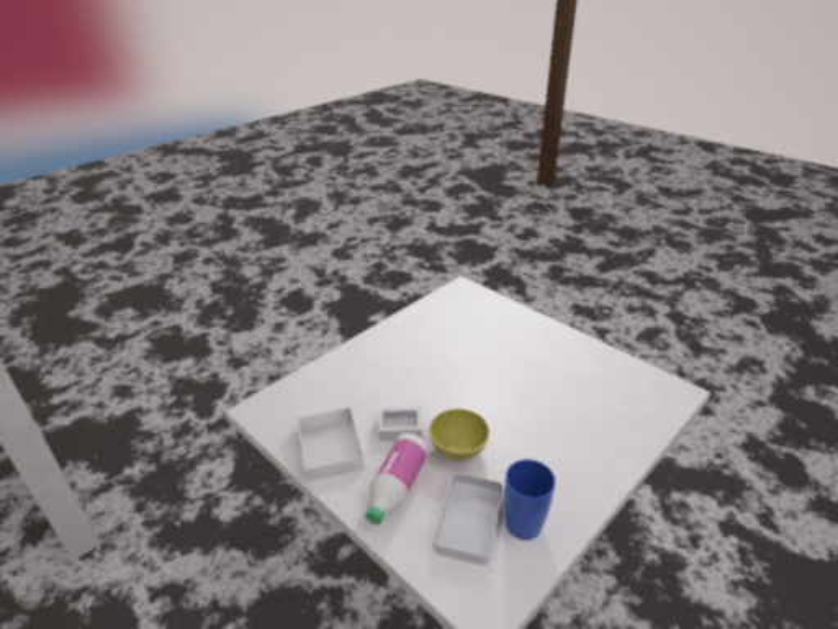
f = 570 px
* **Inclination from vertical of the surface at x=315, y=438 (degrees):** 90 degrees
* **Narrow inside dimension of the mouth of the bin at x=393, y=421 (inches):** 1.8 in
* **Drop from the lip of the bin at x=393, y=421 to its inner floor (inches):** 0.8 in
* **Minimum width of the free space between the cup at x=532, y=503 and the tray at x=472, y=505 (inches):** 0.4 in
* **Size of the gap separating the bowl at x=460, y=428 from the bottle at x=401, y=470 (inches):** 0.4 in
